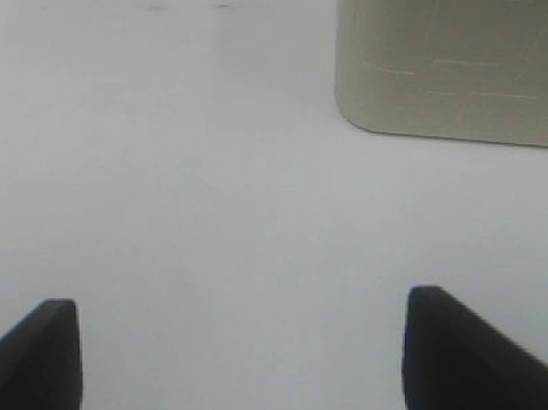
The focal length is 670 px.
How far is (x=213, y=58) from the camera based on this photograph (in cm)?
49.0

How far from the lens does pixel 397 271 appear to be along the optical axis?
0.399m

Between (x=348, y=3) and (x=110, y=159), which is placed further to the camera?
(x=110, y=159)

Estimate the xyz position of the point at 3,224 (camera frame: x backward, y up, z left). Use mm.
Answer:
(-407, -12, 165)

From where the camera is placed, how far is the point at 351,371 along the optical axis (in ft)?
1.199

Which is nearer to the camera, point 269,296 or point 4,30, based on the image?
point 269,296

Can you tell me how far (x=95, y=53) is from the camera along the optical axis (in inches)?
19.25

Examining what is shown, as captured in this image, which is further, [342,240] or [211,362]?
[342,240]

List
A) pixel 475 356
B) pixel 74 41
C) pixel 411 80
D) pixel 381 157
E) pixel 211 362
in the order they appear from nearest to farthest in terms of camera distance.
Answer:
pixel 475 356, pixel 211 362, pixel 411 80, pixel 381 157, pixel 74 41

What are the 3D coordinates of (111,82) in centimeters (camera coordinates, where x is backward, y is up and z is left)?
(-47.4, 8.7, 11.6)

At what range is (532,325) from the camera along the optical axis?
15.10 inches

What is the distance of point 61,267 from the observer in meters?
0.392

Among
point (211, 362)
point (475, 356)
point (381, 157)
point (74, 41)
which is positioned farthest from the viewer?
point (74, 41)

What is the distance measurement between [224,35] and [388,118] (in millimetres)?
148

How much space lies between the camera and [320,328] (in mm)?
378

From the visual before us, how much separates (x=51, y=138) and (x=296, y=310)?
20.1 cm

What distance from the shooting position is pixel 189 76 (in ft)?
1.571

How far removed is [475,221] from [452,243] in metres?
0.023

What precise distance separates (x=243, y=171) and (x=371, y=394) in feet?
0.513

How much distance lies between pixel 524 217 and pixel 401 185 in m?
0.074

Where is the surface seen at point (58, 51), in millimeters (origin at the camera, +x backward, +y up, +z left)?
(-489, 114, 160)

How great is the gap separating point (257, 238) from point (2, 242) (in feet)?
0.502

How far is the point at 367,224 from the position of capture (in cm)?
41.6
